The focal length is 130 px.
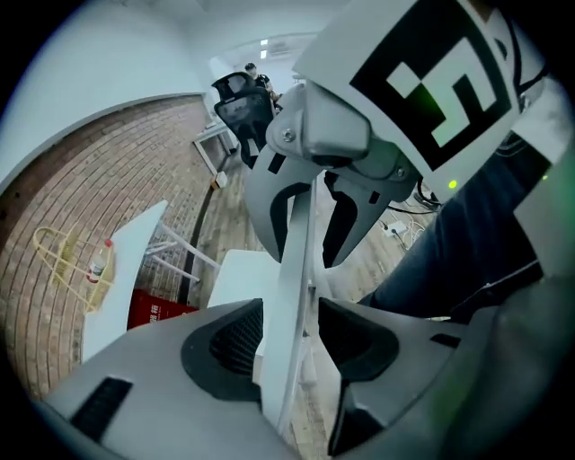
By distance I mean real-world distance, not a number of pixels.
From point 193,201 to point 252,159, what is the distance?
856 millimetres

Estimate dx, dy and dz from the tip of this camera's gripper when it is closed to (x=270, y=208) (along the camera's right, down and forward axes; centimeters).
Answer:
(-2.4, -7.4, 0.6)

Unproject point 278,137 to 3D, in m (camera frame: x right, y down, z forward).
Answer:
(-0.008, -0.068, 0.085)

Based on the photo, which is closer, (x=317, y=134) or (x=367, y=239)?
(x=317, y=134)

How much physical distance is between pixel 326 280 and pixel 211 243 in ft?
3.675

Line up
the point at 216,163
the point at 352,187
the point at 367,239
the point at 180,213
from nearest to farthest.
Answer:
the point at 352,187, the point at 367,239, the point at 180,213, the point at 216,163

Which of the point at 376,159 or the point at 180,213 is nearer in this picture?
the point at 376,159

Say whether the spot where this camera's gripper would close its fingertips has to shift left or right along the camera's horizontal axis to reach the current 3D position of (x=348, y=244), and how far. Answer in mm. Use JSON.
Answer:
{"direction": "right", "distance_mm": 47}

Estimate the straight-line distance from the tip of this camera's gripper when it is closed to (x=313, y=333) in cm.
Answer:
79.5

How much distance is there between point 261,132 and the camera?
0.921m

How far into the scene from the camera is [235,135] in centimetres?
98.3

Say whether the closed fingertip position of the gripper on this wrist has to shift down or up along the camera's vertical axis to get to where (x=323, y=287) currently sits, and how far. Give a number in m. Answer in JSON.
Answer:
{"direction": "down", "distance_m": 0.312}

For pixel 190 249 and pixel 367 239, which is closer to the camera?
pixel 190 249

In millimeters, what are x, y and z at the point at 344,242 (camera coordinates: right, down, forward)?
(51, 8, 122)

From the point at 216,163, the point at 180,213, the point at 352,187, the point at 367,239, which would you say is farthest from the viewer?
the point at 216,163

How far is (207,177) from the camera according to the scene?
5.595ft

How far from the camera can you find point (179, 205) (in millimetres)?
1123

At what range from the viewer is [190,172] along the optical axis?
1.355 m

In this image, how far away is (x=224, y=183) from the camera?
5.993 ft

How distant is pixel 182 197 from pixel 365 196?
1.634m

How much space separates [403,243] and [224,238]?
1591 millimetres

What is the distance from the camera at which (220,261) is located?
1.117 m

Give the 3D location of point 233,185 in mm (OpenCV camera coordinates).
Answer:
(-804, -677, 1793)

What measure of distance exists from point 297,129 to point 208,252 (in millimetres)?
1385

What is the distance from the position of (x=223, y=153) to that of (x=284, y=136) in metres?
3.031

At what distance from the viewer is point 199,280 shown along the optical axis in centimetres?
101.8

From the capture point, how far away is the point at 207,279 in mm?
1031
